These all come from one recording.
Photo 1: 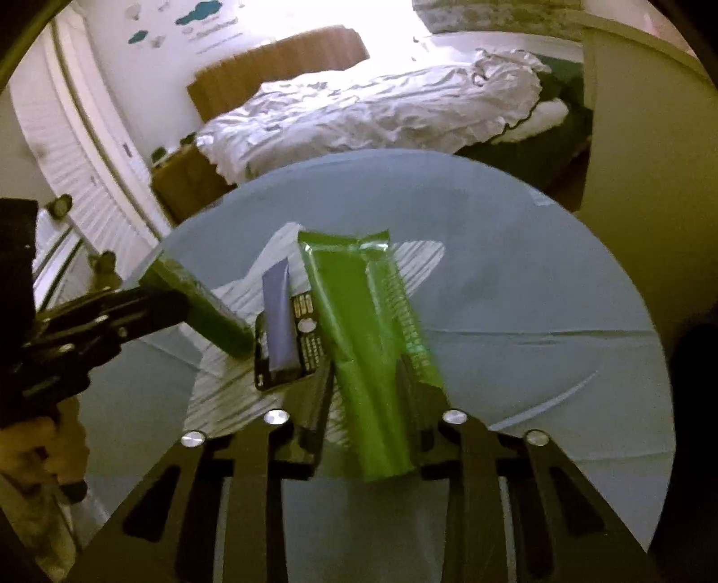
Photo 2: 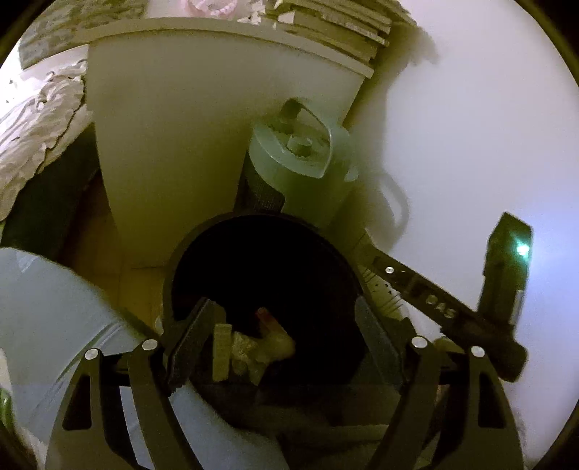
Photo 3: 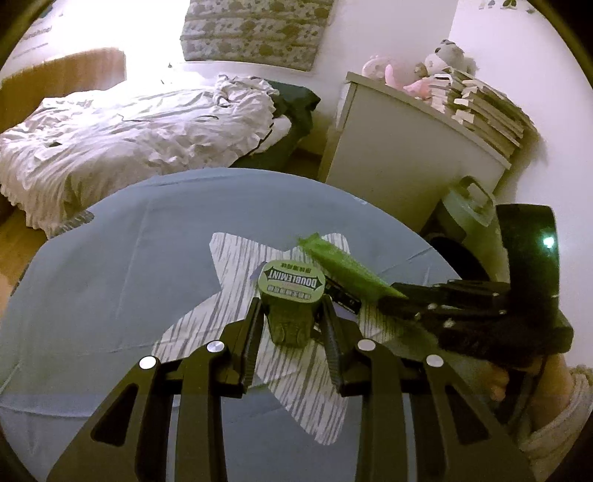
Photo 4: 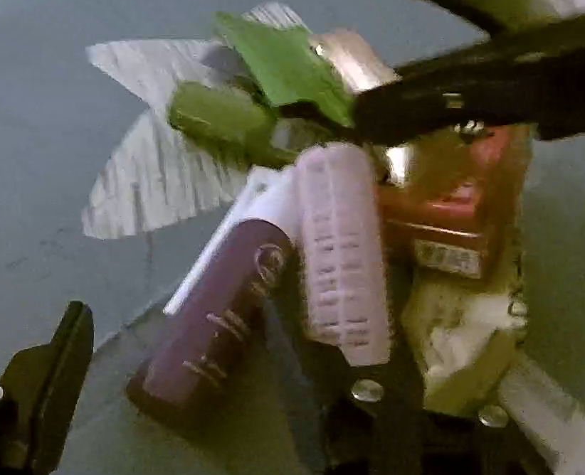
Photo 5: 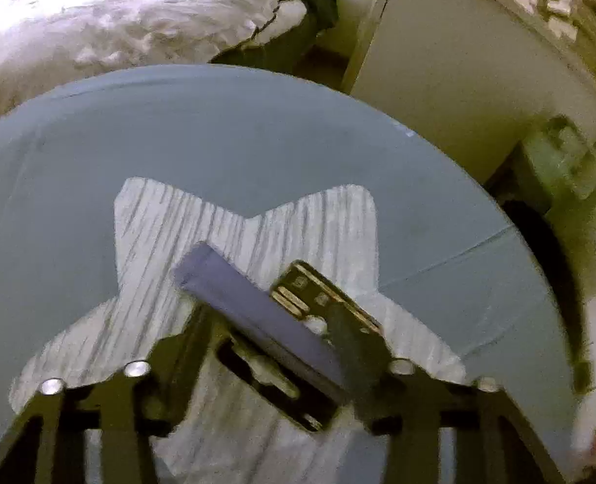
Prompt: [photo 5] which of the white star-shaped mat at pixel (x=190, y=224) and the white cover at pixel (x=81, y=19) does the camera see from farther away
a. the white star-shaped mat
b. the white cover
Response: b. the white cover

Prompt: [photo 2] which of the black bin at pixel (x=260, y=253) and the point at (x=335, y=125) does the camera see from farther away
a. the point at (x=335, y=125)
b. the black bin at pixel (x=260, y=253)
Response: b. the black bin at pixel (x=260, y=253)

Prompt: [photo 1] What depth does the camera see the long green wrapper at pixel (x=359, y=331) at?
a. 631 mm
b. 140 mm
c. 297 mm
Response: b. 140 mm

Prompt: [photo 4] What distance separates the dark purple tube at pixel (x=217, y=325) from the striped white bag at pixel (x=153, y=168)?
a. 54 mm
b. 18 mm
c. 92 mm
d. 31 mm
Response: c. 92 mm

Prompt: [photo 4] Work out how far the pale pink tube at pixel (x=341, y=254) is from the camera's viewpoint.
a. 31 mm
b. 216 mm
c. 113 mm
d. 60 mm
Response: c. 113 mm

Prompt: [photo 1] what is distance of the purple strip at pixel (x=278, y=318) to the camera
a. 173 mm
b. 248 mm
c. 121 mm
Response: a. 173 mm

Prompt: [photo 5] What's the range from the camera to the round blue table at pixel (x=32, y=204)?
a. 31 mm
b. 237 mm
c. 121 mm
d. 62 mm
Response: c. 121 mm

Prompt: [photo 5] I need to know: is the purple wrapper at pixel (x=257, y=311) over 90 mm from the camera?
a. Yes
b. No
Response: a. Yes

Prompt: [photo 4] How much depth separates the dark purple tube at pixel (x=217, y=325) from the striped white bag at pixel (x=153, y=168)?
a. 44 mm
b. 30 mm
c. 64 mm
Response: c. 64 mm

